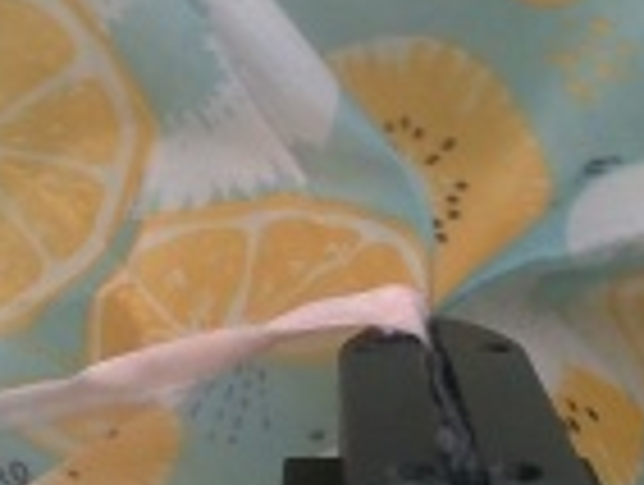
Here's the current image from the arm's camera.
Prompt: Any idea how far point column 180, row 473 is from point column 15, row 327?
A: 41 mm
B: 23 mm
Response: A: 41 mm

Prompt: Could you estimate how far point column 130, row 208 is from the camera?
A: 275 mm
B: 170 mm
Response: B: 170 mm

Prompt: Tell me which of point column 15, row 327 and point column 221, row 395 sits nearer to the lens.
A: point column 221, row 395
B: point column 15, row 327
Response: A: point column 221, row 395

